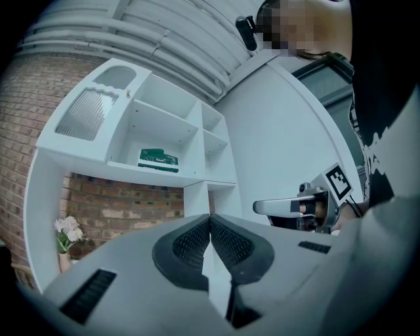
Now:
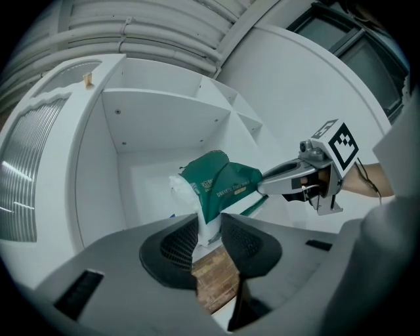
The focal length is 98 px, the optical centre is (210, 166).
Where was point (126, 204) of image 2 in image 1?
[121, 158]
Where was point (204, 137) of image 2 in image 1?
[181, 140]
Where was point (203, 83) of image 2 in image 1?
[196, 104]
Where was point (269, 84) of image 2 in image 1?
[255, 117]
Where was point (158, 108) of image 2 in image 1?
[156, 116]
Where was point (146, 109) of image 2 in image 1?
[151, 114]
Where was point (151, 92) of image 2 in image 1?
[154, 108]
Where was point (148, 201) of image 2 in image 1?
[133, 162]
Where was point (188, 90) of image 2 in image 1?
[186, 106]
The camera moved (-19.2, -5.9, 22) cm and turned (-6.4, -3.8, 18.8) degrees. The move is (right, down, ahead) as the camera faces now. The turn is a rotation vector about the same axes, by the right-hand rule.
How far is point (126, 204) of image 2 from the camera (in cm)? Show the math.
Match in image 1: (121, 158)
Lens distortion: too large to triangulate
Estimated depth ≈ 24.9 cm
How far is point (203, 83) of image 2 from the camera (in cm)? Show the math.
Match in image 1: (196, 104)
Lens distortion: too large to triangulate
Estimated depth ≈ 43.7 cm
